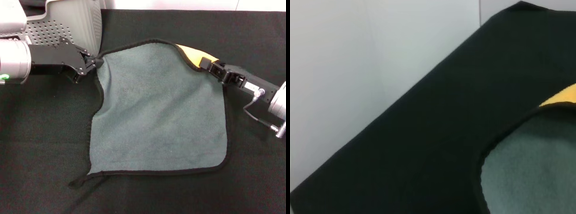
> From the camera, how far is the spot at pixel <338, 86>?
535 mm
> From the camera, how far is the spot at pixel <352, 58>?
549 mm
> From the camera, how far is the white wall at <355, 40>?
550 mm
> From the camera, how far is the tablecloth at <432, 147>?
462 mm
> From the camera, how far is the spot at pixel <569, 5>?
840 mm
